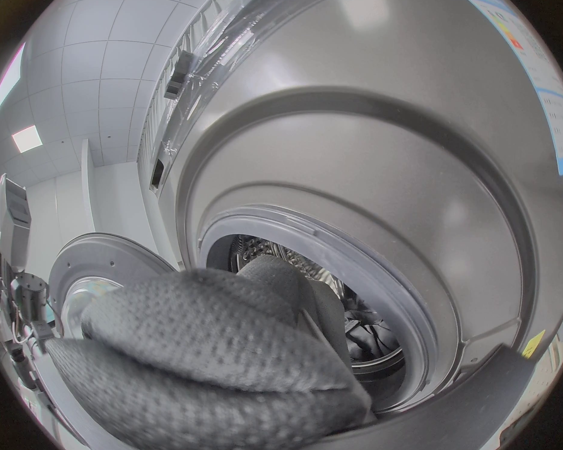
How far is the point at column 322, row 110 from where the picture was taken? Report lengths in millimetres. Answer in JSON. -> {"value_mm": 65}
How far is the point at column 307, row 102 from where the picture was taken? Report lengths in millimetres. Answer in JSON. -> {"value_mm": 65}
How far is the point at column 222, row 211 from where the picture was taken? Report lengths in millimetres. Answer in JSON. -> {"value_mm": 142}
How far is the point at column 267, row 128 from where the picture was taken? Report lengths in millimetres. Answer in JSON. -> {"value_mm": 90}
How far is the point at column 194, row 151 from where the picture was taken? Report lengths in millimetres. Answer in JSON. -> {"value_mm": 135}
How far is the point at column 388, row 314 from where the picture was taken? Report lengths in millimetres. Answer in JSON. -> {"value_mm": 70}
